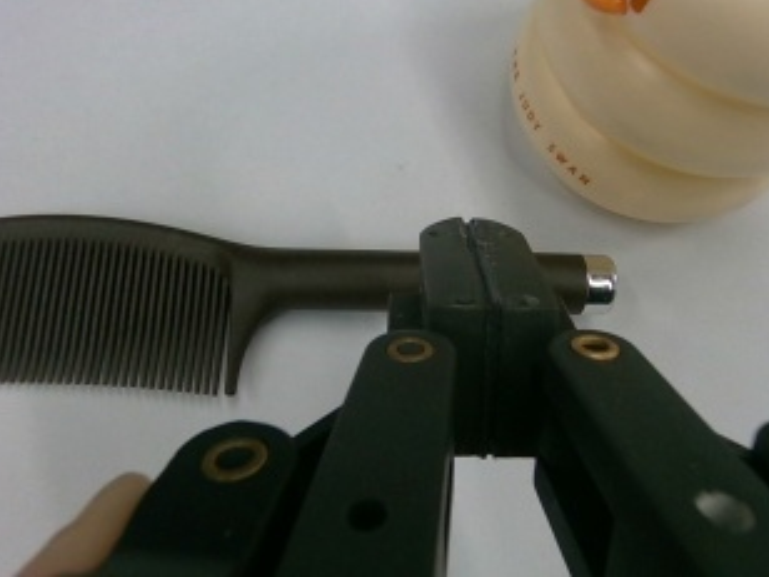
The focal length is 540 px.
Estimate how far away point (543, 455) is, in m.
0.08
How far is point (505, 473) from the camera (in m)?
0.16
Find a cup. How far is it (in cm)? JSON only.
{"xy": [697, 91], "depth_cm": 12.7}
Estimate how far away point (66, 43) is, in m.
0.19
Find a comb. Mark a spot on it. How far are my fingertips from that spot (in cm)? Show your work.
Where the fingertips would meet: pixel (471, 308), depth ≈ 11.2 cm
Comb: pixel (63, 308), depth ≈ 15.6 cm
Forward = object depth - fingertip depth = 15.6 - 11.2 = 4.4 cm
Right of the fingertips ≈ -11.4 cm
Down from the fingertips ≈ 0.3 cm
Distance = sqrt(forward^2 + right^2 + down^2) = sqrt(4.4^2 + (-11.4)^2 + 0.3^2) = 12.2 cm
